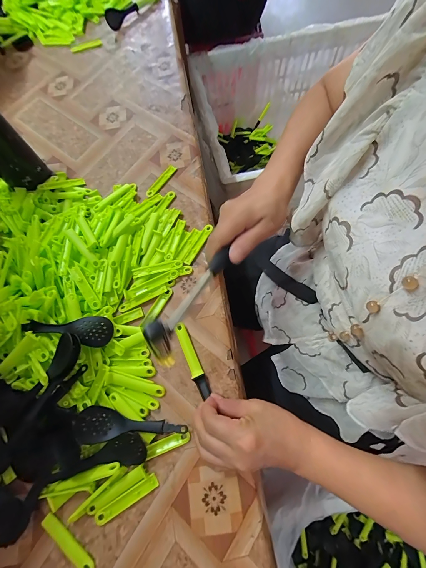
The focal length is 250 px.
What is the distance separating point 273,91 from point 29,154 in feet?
3.545

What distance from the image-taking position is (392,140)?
0.687ft

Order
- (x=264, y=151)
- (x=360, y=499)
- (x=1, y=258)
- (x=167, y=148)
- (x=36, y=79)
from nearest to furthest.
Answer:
1. (x=360, y=499)
2. (x=1, y=258)
3. (x=167, y=148)
4. (x=36, y=79)
5. (x=264, y=151)

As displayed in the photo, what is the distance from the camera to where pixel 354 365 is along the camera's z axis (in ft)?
1.115

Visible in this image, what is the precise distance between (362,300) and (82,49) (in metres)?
0.836

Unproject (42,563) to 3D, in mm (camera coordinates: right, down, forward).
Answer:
(-188, 309, 279)

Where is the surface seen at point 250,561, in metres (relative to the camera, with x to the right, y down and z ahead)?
(0.040, 0.291, 0.265)

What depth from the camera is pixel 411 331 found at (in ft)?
0.603

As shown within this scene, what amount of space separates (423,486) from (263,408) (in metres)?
0.155

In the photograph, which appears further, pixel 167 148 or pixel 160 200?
pixel 167 148

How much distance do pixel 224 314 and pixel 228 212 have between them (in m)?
0.148

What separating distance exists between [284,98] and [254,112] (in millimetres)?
150

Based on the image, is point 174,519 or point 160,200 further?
point 160,200

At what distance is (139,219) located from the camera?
1.377 ft

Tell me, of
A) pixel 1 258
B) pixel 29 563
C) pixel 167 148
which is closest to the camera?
pixel 29 563

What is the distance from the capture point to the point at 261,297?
1.633 ft

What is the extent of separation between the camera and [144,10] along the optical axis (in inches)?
26.16

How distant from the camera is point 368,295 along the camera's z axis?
0.728 ft

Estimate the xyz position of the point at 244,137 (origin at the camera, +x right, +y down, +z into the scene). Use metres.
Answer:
(0.148, -0.686, 1.180)

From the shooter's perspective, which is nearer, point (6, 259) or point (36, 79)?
point (6, 259)

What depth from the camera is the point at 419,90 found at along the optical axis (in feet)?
0.624

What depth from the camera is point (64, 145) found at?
1.664 ft

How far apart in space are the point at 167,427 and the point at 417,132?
37.0 cm
